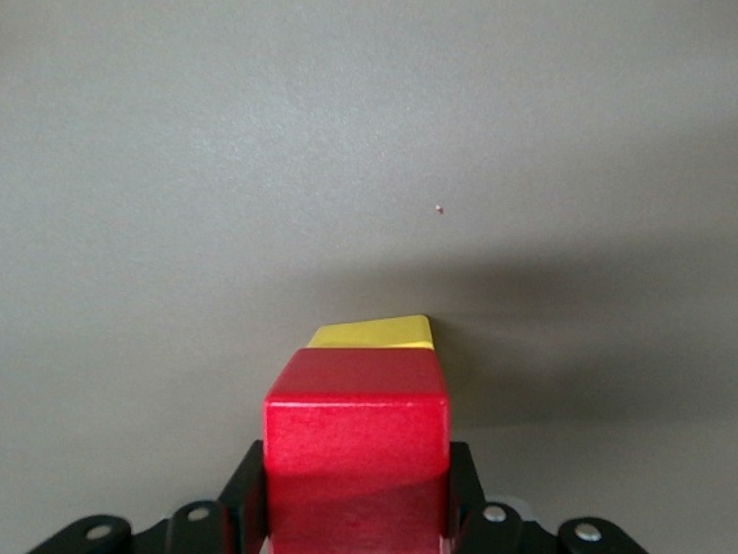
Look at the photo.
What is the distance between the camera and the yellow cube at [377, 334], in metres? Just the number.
0.207
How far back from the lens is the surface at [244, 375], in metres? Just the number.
0.235
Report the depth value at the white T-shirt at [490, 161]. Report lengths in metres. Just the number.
No white T-shirt in this image.
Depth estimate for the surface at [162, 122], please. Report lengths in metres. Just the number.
0.221
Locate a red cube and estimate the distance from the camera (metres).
[355, 448], 0.142 metres
